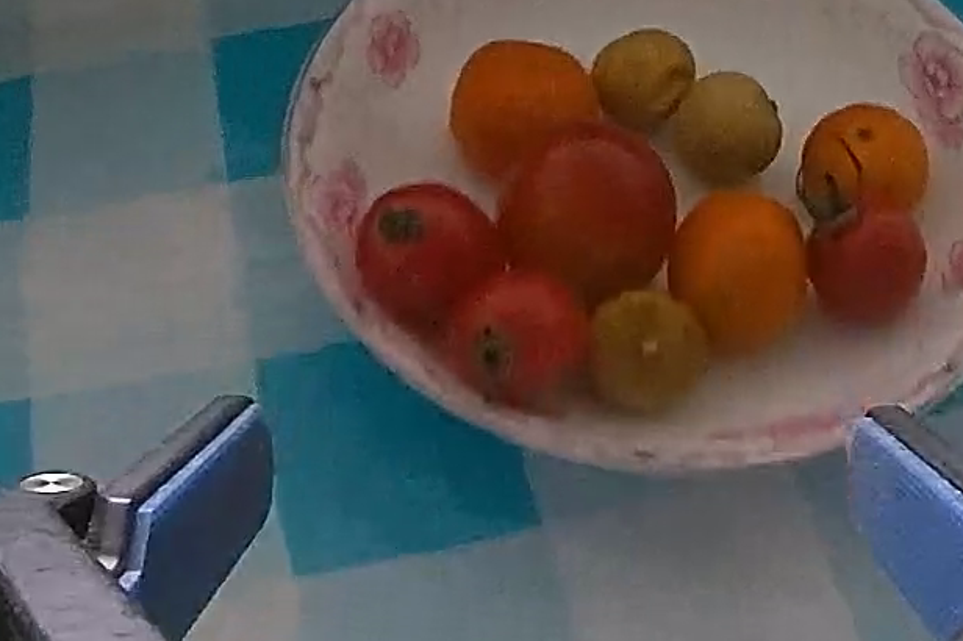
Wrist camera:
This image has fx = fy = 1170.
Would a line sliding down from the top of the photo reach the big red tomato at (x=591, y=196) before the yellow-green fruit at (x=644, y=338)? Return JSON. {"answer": "yes"}
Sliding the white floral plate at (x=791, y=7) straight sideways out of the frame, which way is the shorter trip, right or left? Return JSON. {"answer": "right"}
